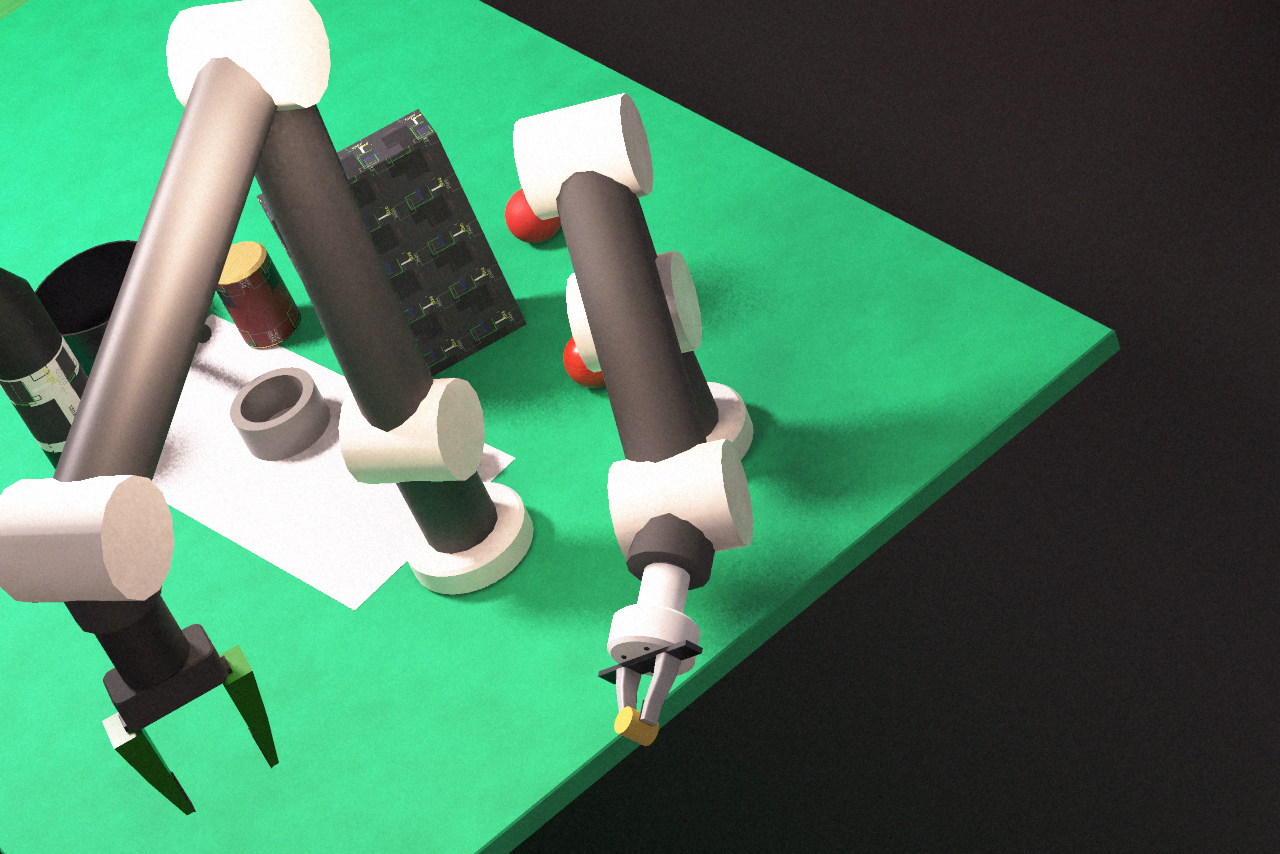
Input: how far away is the can at <257, 296> from the camera in this shot
Output: 312 centimetres
Input: From the camera's point of view, is the point at <739, 410> more than 630 centimetres away? Yes or no?
Output: no
Input: Camera-wise, the point at <210, 832> or the point at <305, 305>, which is closer?
Output: the point at <210, 832>
Input: i need the depth for the point at <617, 447>
Output: 284 centimetres
Input: Determine whether the cylinder at <635, 727> is positioned at a distance of less than 390 centimetres from the camera. Yes or no?
Output: yes
